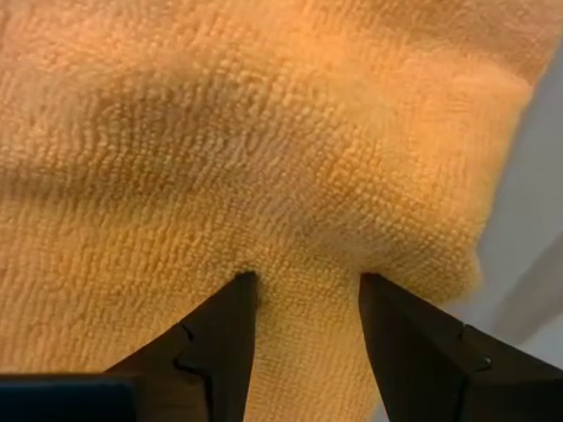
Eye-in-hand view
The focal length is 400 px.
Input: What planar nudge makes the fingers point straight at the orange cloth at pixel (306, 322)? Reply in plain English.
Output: Before approaching the orange cloth at pixel (306, 322), the arm must first move 0.2 cm left and 1.0 cm down.
